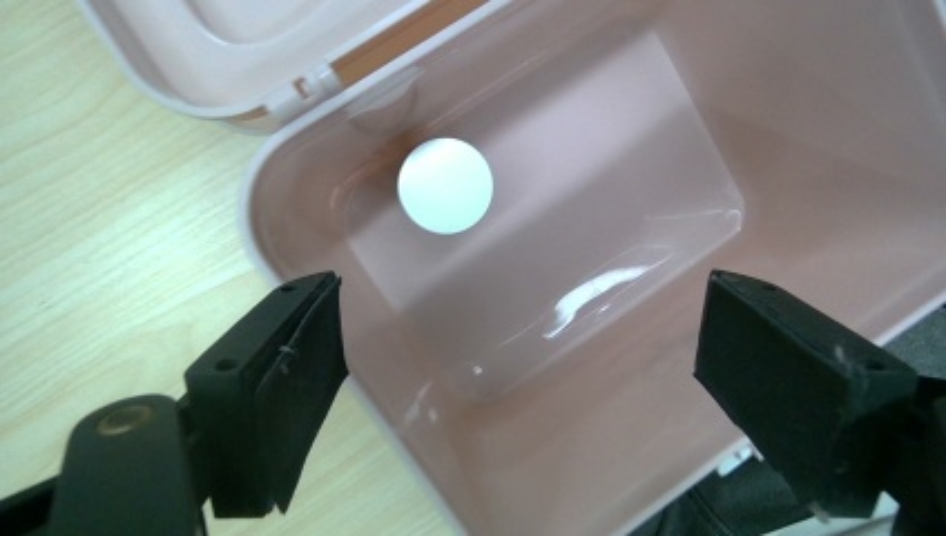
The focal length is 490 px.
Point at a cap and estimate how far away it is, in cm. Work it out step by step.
Position in the image: (445, 186)
Endpoints: (398, 186), (494, 186)
Apparent size = 494 - 398 = 96 px
Actual size ≈ 4.0 cm
Distance = focal length × actual size / apparent size = 490 × 4.0 / 96 = 20.4 cm
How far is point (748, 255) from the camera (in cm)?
26.4
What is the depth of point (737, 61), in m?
0.235
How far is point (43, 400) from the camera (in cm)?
24.0
